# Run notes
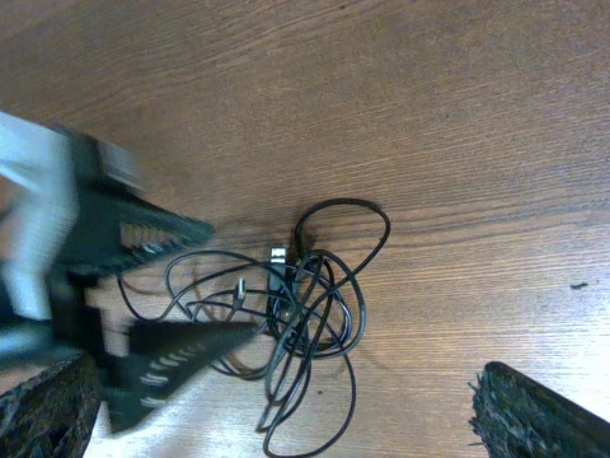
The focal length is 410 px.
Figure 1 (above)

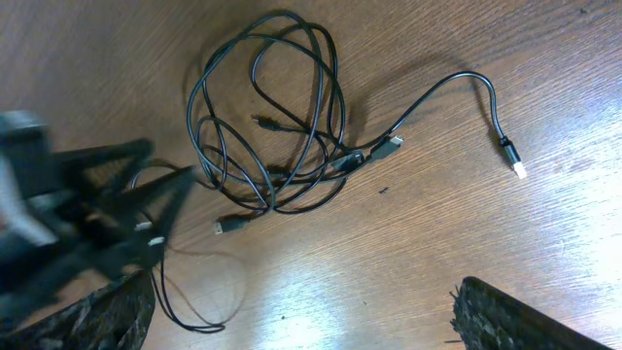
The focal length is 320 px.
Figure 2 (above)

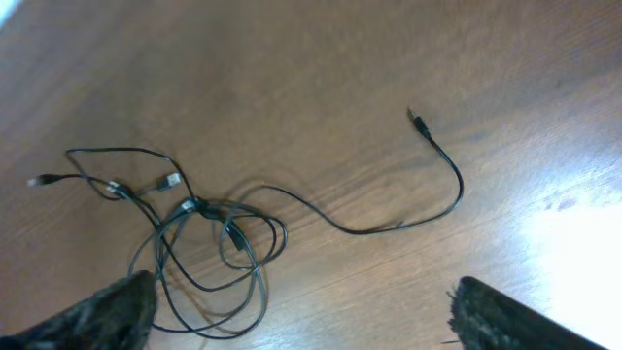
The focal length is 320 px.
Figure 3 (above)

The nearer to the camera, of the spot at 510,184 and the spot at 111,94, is the spot at 510,184.
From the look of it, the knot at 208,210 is 37.7 cm from the camera.
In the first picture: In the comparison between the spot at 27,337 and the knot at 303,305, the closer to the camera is the spot at 27,337.
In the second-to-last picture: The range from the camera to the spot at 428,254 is 29.6 cm.
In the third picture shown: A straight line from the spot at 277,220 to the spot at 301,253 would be 4.6 cm long.
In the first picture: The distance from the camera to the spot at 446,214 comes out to 30.4 cm.
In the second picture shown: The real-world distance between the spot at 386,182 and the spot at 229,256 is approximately 21.3 cm.
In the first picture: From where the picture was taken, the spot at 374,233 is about 32.4 cm away.
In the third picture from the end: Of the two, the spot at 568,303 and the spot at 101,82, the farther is the spot at 101,82.
